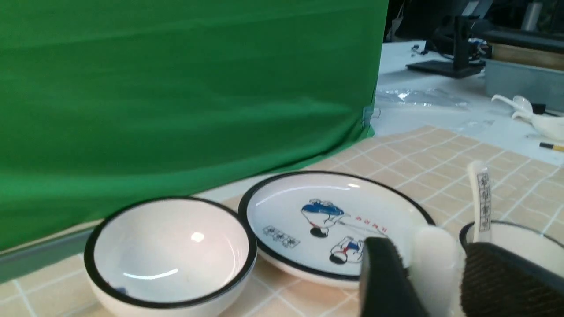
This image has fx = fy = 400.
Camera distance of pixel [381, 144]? approximately 629 mm
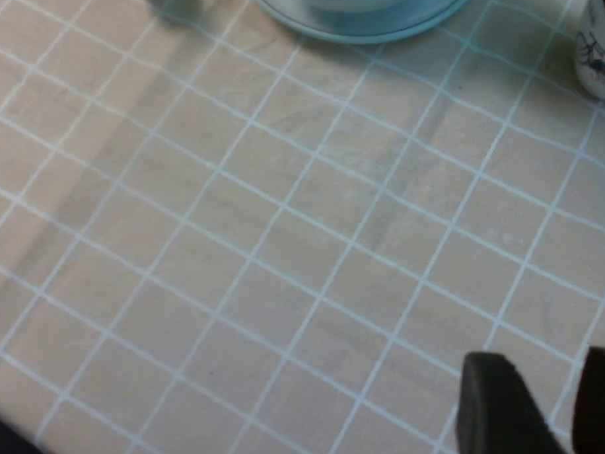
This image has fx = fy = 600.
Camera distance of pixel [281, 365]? approximately 336 mm
